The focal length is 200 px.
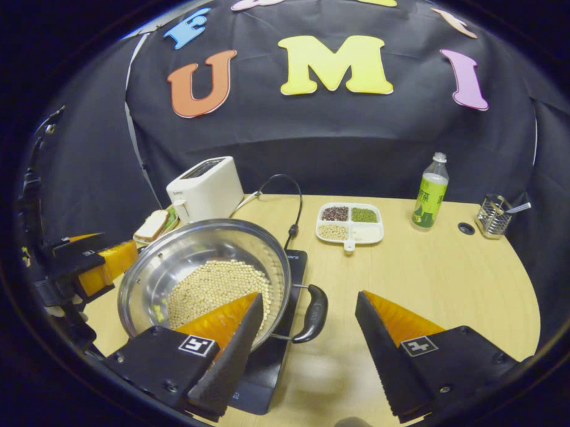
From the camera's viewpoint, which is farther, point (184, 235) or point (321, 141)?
point (321, 141)

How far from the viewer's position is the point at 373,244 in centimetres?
39.6

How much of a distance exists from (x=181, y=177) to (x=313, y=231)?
376mm

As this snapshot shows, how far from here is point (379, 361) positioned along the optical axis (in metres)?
0.068

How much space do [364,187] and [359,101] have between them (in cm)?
33.3

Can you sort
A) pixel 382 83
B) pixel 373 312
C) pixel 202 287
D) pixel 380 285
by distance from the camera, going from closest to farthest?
pixel 373 312 → pixel 202 287 → pixel 380 285 → pixel 382 83

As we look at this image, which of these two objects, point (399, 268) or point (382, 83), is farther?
point (382, 83)

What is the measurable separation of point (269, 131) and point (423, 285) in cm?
63.3

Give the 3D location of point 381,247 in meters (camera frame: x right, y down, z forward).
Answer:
(0.207, 0.084, 0.383)

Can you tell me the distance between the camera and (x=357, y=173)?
618 mm

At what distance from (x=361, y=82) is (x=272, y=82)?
0.905 feet

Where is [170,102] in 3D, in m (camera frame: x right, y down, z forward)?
(-0.467, -0.487, 0.552)

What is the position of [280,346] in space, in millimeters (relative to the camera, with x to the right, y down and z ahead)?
(-13, 188, 195)

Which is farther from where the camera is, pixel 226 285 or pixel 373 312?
pixel 226 285

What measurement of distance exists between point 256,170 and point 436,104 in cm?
68.1

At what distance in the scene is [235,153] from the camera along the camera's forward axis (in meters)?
0.654

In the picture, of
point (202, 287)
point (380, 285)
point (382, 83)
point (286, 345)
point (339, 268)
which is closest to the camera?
point (286, 345)

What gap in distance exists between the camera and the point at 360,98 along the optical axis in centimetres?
47.4

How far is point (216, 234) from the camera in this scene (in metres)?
0.316

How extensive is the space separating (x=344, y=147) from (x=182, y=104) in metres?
0.620

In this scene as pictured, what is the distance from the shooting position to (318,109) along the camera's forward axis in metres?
0.525

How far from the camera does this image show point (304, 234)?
0.458 meters

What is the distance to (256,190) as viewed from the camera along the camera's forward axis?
2.382 feet
